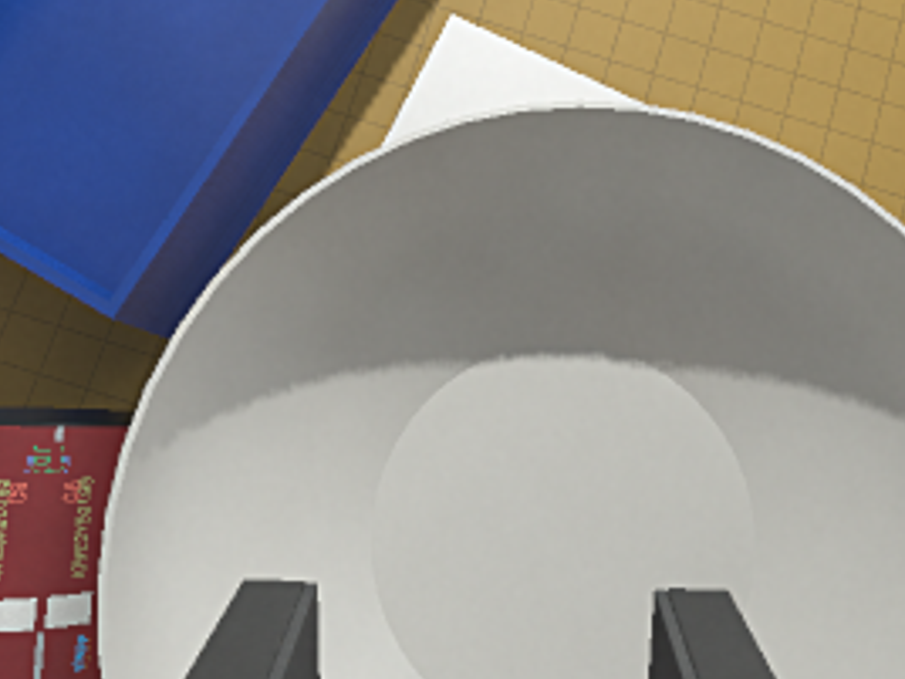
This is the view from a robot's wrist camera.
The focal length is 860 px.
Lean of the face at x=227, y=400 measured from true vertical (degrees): 34
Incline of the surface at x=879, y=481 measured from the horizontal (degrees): 41
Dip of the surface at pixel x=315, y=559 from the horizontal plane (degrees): 30
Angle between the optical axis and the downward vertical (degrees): 7
